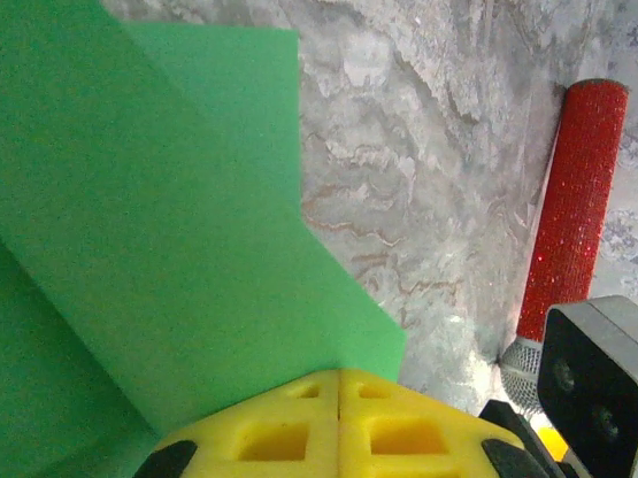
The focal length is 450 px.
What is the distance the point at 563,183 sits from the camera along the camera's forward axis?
30.2 cm

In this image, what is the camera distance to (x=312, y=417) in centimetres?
7.1

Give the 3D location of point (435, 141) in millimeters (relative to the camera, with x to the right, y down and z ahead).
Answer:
(44, -37, 168)

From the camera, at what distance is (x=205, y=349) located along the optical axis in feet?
0.227

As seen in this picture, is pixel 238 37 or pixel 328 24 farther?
pixel 328 24

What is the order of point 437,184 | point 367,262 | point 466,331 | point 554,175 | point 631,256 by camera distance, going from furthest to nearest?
point 631,256
point 554,175
point 466,331
point 437,184
point 367,262

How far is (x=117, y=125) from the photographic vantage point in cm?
5.7

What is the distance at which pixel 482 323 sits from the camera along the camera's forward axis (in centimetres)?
26.6

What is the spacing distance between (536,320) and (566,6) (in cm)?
20.5

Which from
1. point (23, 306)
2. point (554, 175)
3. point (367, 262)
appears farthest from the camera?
point (554, 175)

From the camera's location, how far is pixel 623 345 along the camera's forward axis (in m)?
0.116

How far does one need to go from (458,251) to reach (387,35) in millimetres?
113

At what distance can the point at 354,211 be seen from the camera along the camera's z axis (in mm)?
135

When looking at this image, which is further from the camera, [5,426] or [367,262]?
[367,262]

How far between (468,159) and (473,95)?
0.089ft

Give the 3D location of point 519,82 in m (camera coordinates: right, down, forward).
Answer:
(0.106, -0.083, 0.233)

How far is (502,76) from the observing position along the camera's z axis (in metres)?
0.212

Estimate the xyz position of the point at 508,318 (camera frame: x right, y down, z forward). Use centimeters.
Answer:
(13.4, 5.6, 31.7)

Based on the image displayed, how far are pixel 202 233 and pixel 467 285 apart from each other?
0.192m

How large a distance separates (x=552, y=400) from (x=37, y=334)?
144 millimetres

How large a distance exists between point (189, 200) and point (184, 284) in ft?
0.040

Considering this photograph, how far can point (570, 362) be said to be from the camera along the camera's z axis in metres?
0.130

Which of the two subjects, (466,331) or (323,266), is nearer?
(323,266)
